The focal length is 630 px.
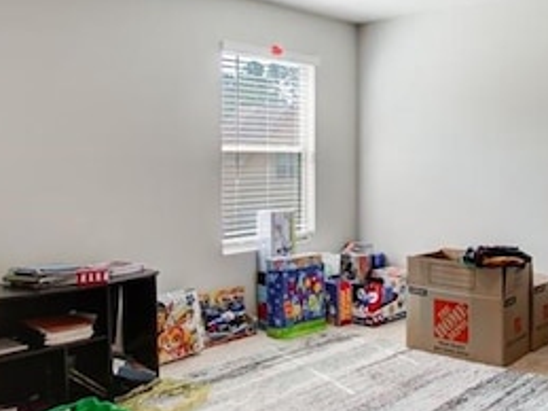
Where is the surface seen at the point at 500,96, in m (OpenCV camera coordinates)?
(1.66, -0.80, 4.34)

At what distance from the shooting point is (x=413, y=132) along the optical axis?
196 inches

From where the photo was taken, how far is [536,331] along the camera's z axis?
3.88m

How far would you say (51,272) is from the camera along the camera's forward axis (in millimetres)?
3522

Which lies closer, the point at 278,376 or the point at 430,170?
the point at 278,376

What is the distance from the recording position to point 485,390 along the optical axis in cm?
327

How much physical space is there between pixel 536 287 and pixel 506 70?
157cm

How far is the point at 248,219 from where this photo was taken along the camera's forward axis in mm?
4820

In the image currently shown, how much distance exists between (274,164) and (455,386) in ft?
7.46

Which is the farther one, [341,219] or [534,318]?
[341,219]

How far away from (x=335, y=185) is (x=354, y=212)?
13.5 inches

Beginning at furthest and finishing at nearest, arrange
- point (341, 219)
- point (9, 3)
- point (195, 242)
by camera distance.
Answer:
point (341, 219), point (195, 242), point (9, 3)

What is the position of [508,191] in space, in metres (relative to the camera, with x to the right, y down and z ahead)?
(1.71, -0.09, 4.35)

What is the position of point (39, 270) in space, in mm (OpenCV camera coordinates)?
(-1126, 310, 3542)

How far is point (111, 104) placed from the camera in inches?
161

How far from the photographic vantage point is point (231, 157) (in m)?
4.69

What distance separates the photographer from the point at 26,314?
3.70 meters

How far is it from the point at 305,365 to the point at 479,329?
106cm

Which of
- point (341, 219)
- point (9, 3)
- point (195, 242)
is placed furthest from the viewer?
point (341, 219)

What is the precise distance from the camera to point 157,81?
4.26 meters

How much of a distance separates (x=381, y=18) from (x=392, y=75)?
49 centimetres

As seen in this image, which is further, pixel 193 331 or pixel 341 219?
pixel 341 219

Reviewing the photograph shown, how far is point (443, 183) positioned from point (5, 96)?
9.66 feet
